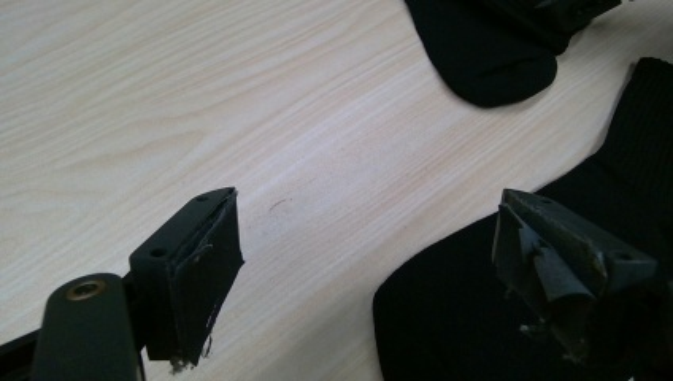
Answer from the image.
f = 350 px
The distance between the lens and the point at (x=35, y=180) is 0.167 m.
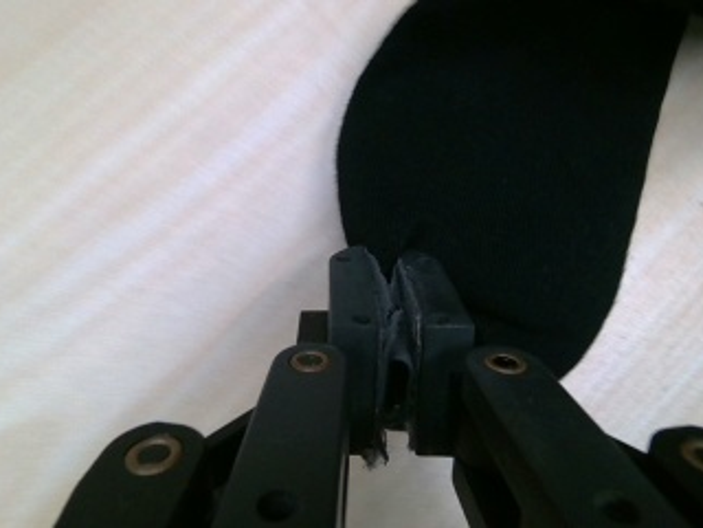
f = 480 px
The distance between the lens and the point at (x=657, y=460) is 0.058 m.
